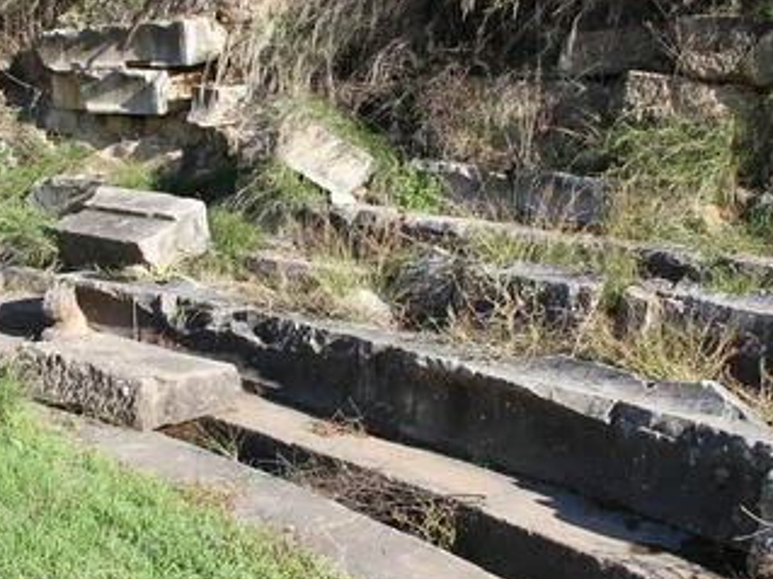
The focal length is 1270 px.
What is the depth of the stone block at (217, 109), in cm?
795.3
